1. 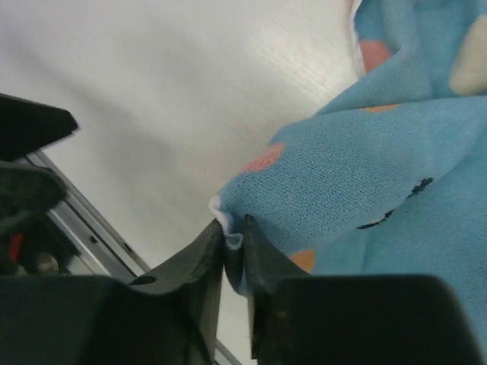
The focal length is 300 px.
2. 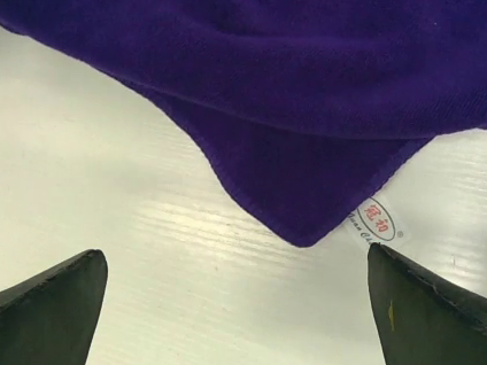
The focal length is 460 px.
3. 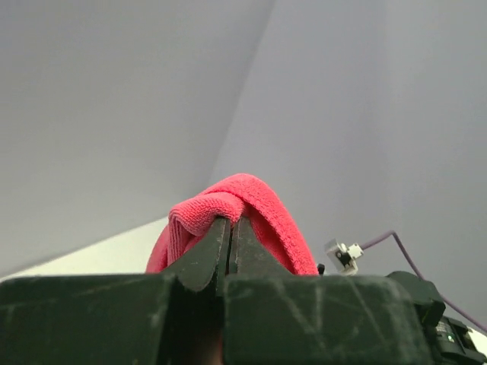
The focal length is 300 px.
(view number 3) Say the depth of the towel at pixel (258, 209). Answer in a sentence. The towel at pixel (258, 209) appears at a camera distance of 138 millimeters.
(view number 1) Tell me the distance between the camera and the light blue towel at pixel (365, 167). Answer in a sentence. The estimated depth of the light blue towel at pixel (365, 167) from the camera is 157 millimeters.
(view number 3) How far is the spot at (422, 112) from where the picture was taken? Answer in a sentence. The photo places the spot at (422, 112) at a depth of 671 millimeters.
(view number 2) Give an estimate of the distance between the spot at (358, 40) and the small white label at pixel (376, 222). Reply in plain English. Straight-line distance, the spot at (358, 40) to the small white label at pixel (376, 222): 81 millimeters.
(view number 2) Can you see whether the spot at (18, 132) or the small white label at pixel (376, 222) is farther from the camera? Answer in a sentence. Of the two, the spot at (18, 132) and the small white label at pixel (376, 222), the farther is the spot at (18, 132).
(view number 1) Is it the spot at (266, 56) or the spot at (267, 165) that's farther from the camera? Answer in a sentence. Between the spot at (266, 56) and the spot at (267, 165), the greater distance from the camera belongs to the spot at (266, 56).
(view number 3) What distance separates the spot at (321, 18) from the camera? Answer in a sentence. Along the camera's viewing axis, the spot at (321, 18) is 741 millimeters out.
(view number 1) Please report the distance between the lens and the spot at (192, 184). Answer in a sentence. As far as I can tell, the spot at (192, 184) is 254 millimeters from the camera.
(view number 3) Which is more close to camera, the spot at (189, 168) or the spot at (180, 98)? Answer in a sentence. Depth-wise, of the spot at (189, 168) and the spot at (180, 98), the nearer is the spot at (180, 98).
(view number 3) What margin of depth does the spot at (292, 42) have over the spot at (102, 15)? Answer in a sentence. From the camera, the spot at (292, 42) is more distant than the spot at (102, 15) by 311 millimeters.
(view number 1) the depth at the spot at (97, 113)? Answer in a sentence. The camera's distance to the spot at (97, 113) comes out to 279 millimeters.
